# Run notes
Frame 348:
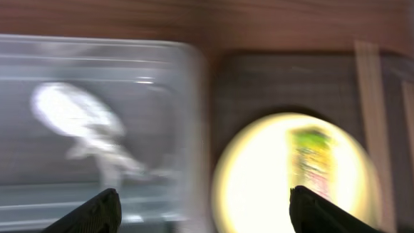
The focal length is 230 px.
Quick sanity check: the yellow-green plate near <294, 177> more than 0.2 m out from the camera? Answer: yes
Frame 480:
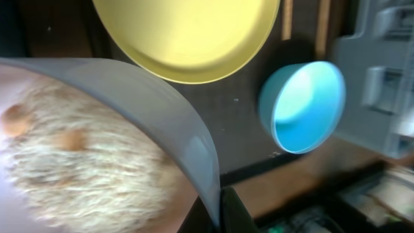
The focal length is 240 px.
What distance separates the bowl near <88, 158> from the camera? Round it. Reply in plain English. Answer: From the lens, the bowl near <88, 158> is about 0.12 m away.
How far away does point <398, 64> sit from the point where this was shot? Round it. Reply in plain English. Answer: Looking through the camera, point <398, 64> is about 0.28 m away.
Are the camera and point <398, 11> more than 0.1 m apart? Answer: yes
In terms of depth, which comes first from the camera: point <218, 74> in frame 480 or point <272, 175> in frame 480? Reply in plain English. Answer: Of point <218, 74> in frame 480 and point <272, 175> in frame 480, the one in front from the camera's view is point <218, 74> in frame 480.
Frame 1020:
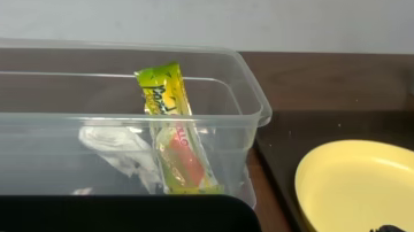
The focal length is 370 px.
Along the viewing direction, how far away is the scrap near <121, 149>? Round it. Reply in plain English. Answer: The distance between the camera and the scrap near <121, 149> comes out to 0.27 m.
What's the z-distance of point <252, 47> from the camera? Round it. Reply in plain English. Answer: Judging by eye, point <252, 47> is 0.64 m from the camera.
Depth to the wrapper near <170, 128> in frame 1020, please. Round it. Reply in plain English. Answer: Judging by eye, the wrapper near <170, 128> in frame 1020 is 0.26 m from the camera.
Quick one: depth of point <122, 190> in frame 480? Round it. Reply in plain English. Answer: From the lens, point <122, 190> in frame 480 is about 0.13 m away.
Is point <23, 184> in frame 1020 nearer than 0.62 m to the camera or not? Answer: yes
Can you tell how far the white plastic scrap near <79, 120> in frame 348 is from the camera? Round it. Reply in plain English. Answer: The white plastic scrap near <79, 120> in frame 348 lies at roughly 0.24 m from the camera.
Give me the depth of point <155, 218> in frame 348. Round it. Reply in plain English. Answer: Looking through the camera, point <155, 218> in frame 348 is about 0.26 m away.
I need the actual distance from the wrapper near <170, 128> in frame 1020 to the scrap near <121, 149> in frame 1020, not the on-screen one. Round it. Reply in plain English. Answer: The straight-line distance between the wrapper near <170, 128> in frame 1020 and the scrap near <121, 149> in frame 1020 is 0.04 m.
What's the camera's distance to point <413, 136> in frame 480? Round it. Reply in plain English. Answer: Judging by eye, point <413, 136> in frame 480 is 0.36 m from the camera.
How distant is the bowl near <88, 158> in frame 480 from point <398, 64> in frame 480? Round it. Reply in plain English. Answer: Going straight from point <398, 64> in frame 480 to the bowl near <88, 158> in frame 480 covers 0.35 m.
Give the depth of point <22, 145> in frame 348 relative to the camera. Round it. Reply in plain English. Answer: From where the picture was taken, point <22, 145> in frame 348 is about 0.24 m away.
